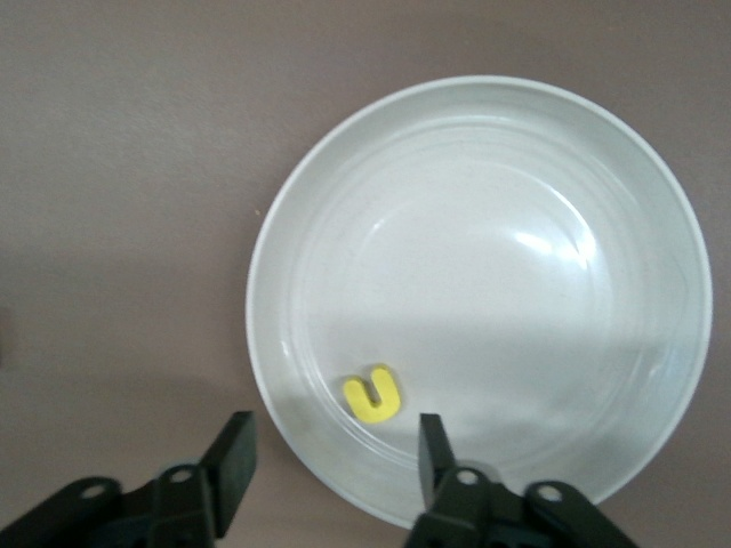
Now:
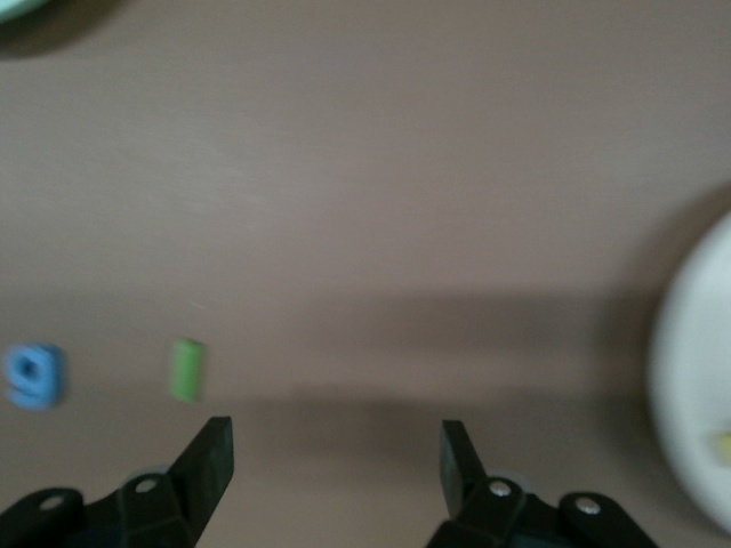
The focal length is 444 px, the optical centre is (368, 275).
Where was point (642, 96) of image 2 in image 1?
[287, 0]
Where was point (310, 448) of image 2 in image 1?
out of view
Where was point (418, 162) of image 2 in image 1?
[44, 30]
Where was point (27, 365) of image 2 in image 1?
out of view
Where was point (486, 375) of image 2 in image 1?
[94, 274]
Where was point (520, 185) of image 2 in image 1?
[150, 74]
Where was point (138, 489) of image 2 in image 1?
on the gripper
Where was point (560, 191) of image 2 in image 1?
[191, 87]
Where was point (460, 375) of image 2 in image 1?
[67, 270]
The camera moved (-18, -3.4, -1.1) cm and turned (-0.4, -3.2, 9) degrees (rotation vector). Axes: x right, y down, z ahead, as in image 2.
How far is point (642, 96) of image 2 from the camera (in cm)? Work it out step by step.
Same point in image 1: (287, 0)
Lens distortion: small
With the camera's turn undone = (287, 0) rotated by (0.4, 3.2, -9) degrees = (270, 13)
Parallax in x = 270 - 642 = -372 px
Pixels from centre = 270 - 368 = -98 px
Depth = (focal length × move right - pixels from centre × move ahead) / parallax = (444 × (-18) - (-98) × (-1.1)) / (-372) = (-7992 - 107.8) / (-372) = -8099.8 / (-372) = 21.8 cm
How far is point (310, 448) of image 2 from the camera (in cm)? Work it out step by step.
Same point in image 1: out of view, so can't triangulate
Depth ≈ 23.8 cm
